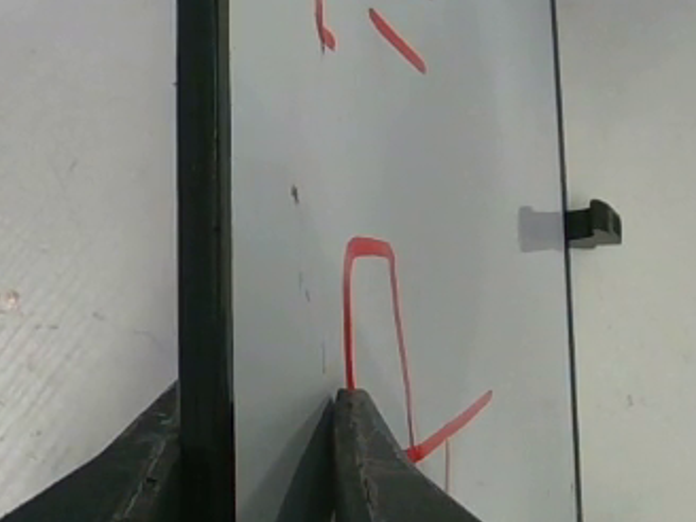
more distant of the spot at (x=247, y=264) / the spot at (x=310, y=185)	spot at (x=310, y=185)
the spot at (x=663, y=385) camera range (centimeters)	42.3
spatial distance the spot at (x=217, y=329) to the spot at (x=211, y=102) (centimeters)	3.0
distance between the spot at (x=663, y=385) and the spot at (x=310, y=185) (centimeters)	31.9
distance from the spot at (x=172, y=102) to the spot at (x=134, y=440) (centimeters)	27.3
which farther the spot at (x=217, y=329) vs the spot at (x=172, y=102)	spot at (x=172, y=102)
